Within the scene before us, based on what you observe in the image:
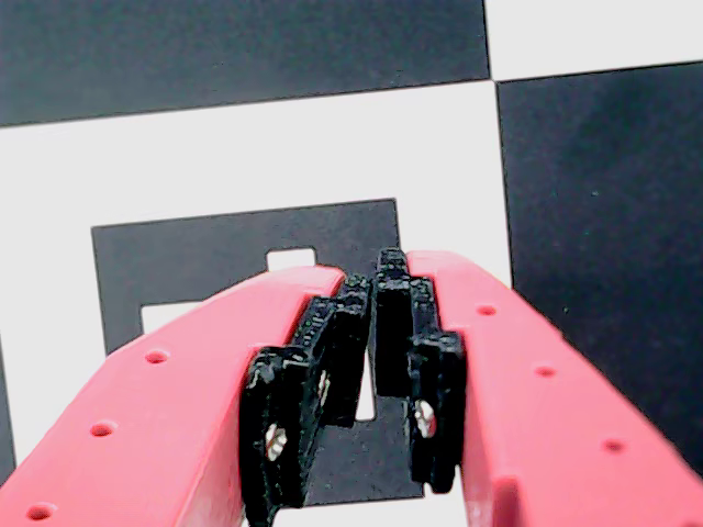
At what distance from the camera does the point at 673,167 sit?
0.075m

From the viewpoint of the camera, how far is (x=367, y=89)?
76 millimetres

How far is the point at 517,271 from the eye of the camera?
0.077 meters

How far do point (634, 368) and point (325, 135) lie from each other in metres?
0.042

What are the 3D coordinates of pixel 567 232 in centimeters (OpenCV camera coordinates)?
(2.0, -0.3, 7.6)

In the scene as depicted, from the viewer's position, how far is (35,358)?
8.0 cm

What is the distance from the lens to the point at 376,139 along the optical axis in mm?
76

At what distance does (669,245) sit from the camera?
0.249ft

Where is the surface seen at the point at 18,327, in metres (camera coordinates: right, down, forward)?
(-0.041, 0.008, 0.080)

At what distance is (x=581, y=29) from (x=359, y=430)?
0.049 m

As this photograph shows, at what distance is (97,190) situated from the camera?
7.8 centimetres

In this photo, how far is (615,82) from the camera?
75 millimetres

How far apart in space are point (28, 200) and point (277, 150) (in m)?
0.029

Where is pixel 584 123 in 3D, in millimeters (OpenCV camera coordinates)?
(22, -14, 75)

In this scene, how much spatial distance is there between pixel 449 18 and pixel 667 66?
0.024 metres

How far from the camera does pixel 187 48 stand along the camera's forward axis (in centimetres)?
7.7

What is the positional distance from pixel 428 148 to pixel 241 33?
2.4cm

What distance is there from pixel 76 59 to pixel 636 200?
6.3 cm
